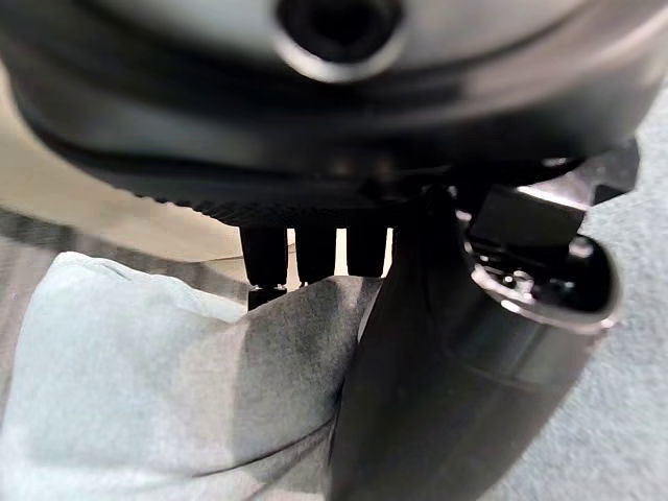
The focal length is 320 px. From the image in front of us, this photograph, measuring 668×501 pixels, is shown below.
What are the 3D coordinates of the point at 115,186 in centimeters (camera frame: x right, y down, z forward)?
(-4.7, -1.5, 6.3)

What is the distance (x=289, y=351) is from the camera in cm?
8.6

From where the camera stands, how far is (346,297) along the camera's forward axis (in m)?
0.090

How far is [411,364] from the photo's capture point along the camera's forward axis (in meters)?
0.064

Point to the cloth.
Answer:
[137, 387]

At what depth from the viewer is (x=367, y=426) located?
77mm

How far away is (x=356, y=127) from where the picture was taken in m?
0.050

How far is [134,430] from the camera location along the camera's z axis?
0.098 metres

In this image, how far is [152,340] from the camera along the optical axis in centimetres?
10.4

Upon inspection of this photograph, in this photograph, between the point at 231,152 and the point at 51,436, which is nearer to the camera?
the point at 231,152

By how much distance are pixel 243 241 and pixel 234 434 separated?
6.3 centimetres

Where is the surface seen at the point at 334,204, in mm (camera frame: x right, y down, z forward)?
(-3, -12, 64)

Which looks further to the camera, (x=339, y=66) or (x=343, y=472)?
(x=343, y=472)

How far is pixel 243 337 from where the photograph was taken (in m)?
0.091

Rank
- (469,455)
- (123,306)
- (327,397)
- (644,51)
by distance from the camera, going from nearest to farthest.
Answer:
(644,51), (469,455), (327,397), (123,306)

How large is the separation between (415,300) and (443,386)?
0.017 metres

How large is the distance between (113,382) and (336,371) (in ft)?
0.247

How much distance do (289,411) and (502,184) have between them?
76 millimetres
